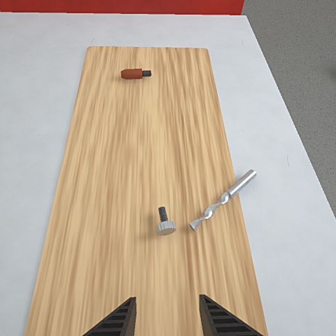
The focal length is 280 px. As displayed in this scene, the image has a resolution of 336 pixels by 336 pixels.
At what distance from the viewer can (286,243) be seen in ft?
0.956

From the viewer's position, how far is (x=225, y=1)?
1.971 ft

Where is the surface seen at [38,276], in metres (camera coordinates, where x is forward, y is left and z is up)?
(0.262, 0.122, -0.103)

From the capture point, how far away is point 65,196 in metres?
0.311

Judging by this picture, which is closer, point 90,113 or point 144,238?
point 144,238

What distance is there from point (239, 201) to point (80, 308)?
7.65 inches

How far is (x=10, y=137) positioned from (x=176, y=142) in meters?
0.215

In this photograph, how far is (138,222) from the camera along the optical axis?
0.972ft

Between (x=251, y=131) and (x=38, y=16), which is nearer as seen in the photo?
(x=251, y=131)

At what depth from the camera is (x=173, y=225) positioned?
0.279 metres

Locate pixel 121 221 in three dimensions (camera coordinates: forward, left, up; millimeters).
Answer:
(297, 50, -57)

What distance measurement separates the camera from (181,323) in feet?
0.800

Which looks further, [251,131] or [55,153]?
[251,131]

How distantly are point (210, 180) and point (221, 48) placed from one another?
0.941ft

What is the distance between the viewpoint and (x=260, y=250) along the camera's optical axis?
0.286m

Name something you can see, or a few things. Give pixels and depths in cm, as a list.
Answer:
- bolt (164, 225): 27.6 cm
- plug (135, 74): 42.0 cm

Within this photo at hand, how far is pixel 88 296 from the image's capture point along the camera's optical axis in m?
0.254

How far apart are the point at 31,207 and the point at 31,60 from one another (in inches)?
10.76
